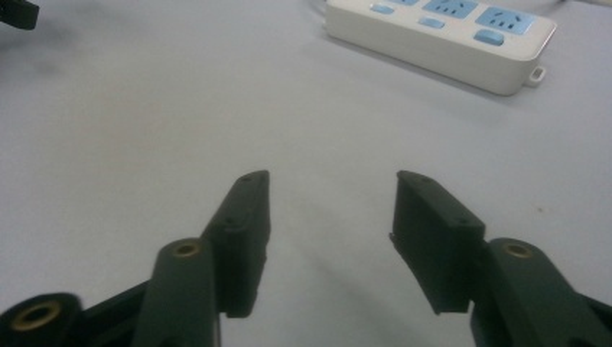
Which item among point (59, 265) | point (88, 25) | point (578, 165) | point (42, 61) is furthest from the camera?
point (88, 25)

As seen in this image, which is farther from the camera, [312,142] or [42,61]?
[42,61]

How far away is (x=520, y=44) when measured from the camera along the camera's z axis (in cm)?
20.7

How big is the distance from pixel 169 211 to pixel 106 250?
1.34 inches

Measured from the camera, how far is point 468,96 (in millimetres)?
220

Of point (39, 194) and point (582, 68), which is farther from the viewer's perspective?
point (582, 68)

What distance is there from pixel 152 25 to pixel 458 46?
277mm

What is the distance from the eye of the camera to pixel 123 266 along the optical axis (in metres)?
0.15

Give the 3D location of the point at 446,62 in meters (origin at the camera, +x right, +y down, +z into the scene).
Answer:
(0.102, -0.080, 0.226)

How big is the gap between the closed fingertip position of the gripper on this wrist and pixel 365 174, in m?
0.07

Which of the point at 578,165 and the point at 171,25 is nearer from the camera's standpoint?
the point at 578,165

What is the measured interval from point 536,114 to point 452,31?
0.08 metres

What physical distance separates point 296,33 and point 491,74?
0.16 meters

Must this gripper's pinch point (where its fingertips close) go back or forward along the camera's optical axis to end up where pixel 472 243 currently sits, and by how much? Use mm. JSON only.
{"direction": "back", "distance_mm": 43}

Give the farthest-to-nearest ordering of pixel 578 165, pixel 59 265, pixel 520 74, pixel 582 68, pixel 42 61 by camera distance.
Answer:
pixel 42 61 → pixel 582 68 → pixel 520 74 → pixel 578 165 → pixel 59 265

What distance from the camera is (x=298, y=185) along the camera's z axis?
0.575 feet

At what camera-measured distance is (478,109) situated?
21.1 cm

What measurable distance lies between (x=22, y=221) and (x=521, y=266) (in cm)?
22.1

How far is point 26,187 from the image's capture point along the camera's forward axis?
18.1cm

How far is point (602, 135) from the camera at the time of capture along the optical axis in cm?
19.1

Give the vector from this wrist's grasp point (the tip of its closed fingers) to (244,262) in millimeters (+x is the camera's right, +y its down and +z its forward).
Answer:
(-22, 13, -42)

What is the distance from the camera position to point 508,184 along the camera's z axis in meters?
0.17

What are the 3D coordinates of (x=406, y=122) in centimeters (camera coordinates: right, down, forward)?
(6.6, -3.3, 20.5)

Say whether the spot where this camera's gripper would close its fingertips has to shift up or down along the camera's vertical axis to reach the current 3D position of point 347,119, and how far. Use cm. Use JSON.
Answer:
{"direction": "up", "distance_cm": 4.2}

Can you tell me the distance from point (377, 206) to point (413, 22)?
15.1 centimetres

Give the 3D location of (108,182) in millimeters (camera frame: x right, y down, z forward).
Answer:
(-114, 6, 182)

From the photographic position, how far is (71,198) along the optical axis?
0.17 meters
